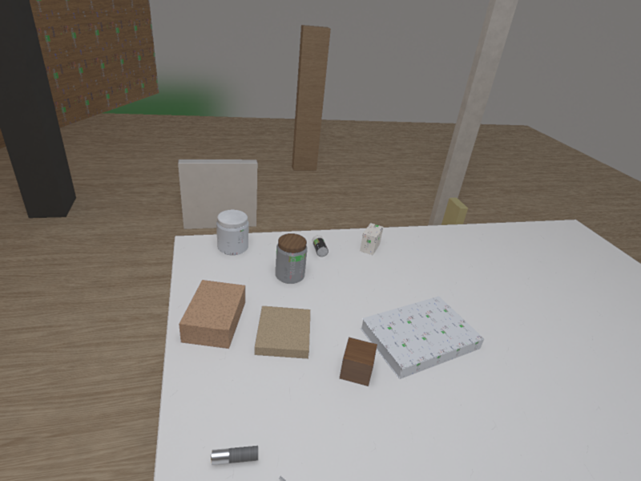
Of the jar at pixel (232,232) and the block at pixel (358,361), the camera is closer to the block.
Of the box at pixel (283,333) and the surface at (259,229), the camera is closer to the box at pixel (283,333).
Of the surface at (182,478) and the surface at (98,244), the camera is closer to the surface at (182,478).
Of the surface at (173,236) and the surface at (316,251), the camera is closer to the surface at (316,251).
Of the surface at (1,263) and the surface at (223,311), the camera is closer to the surface at (223,311).
